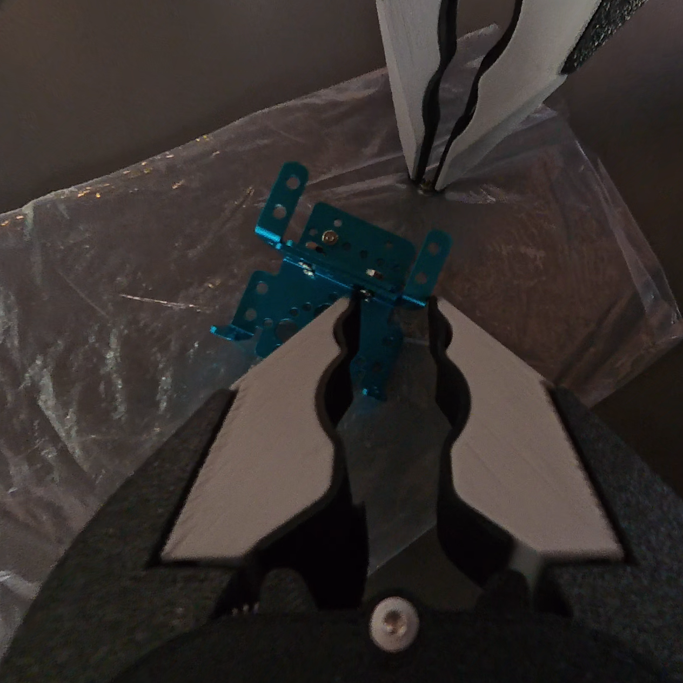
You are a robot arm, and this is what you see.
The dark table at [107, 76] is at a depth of 197 mm.
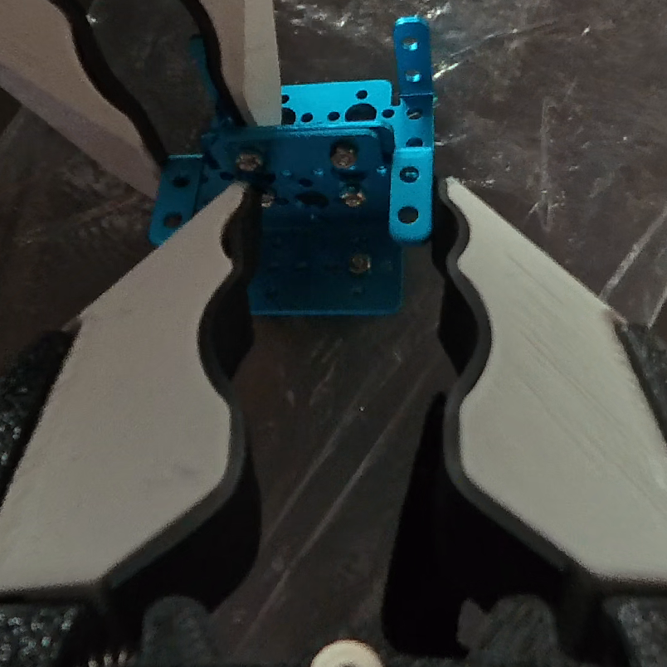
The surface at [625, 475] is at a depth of 73 mm.
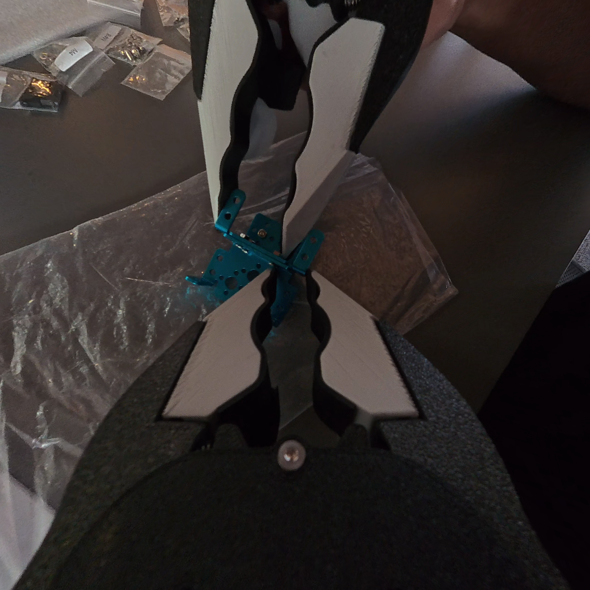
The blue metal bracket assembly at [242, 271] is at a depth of 157 mm.
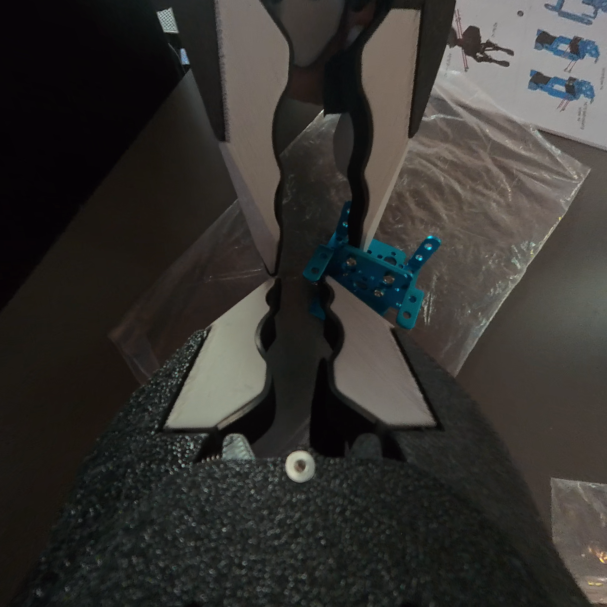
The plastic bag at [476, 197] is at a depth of 178 mm.
